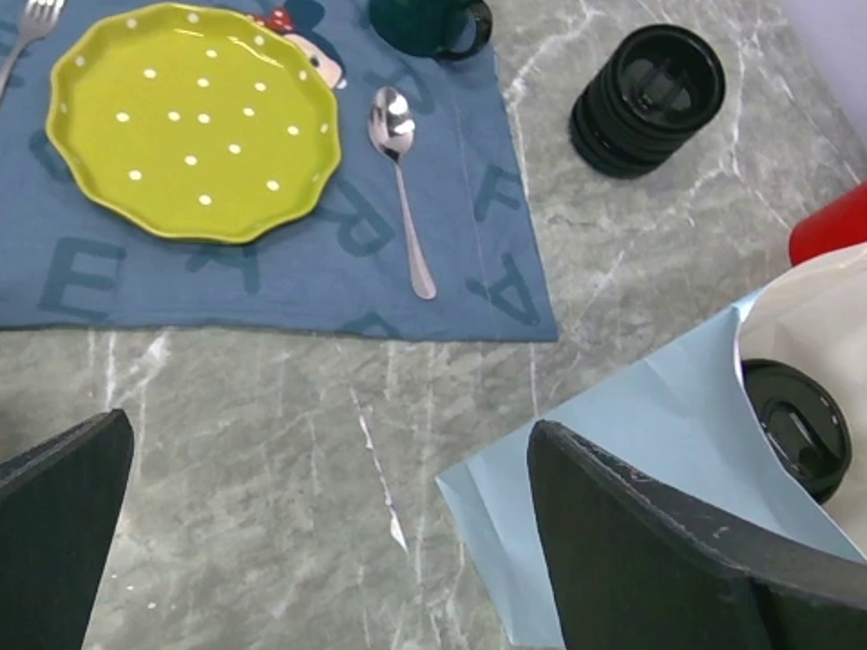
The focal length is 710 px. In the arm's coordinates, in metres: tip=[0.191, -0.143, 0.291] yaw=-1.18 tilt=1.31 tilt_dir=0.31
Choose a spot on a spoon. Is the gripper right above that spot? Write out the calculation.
Spoon: at (391, 127)
Going straight down, the gripper lands at: (206, 573)
Error right in the image ≈ 0.103 m
Error up in the image ≈ 0.320 m
Image right, in the arm's axes = (cos(yaw), sin(yaw)) = (cos(-1.18), sin(-1.18)) = (0.381, -0.925)
Image up, in the arm's axes = (-sin(yaw), cos(yaw)) = (0.925, 0.381)
Move = error right · image right + error up · image up = 0.103 · (0.381, -0.925) + 0.320 · (0.925, 0.381) = (0.335, 0.027) m
New position = tip + move = (0.191, -0.143) + (0.335, 0.027) = (0.526, -0.116) m
Distance to move = √(0.335² + 0.027²) = 0.336 m
Lined up (within 0.02 m)? 0.336 ≥ 0.02, so no
